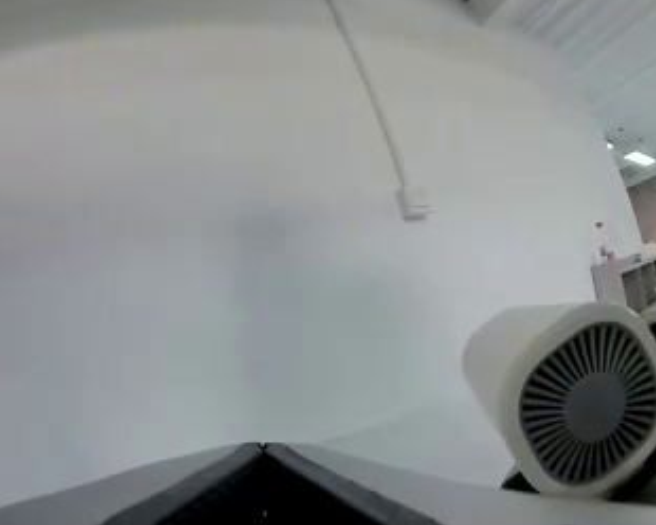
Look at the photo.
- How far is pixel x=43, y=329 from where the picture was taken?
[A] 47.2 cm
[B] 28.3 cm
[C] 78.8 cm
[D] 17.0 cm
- A
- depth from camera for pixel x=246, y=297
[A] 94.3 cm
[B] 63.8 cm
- B
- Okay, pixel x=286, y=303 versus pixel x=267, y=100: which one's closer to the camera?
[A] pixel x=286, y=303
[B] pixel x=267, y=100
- A
